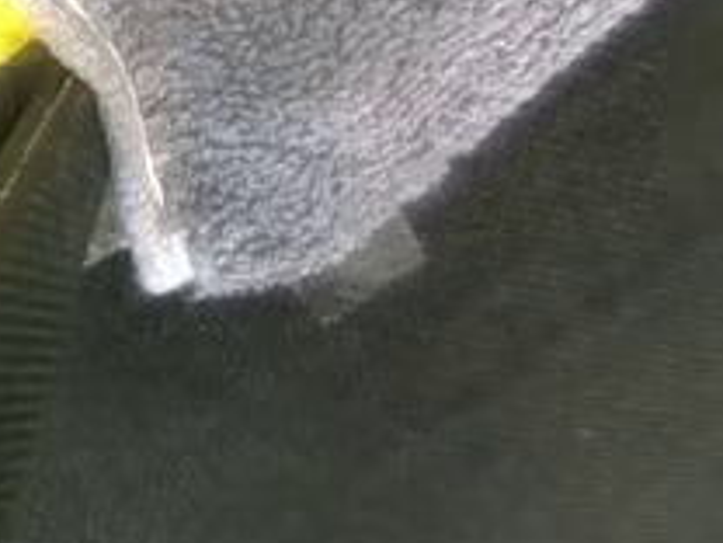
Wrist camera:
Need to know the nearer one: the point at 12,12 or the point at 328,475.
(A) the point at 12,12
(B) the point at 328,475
A
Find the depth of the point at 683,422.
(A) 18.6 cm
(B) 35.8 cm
A
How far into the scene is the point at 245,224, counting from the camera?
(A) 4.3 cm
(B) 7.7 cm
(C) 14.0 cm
C
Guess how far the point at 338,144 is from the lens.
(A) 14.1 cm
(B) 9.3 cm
A
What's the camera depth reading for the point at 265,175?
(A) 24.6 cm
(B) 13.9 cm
B
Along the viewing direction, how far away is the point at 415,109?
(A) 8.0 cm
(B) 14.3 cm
B
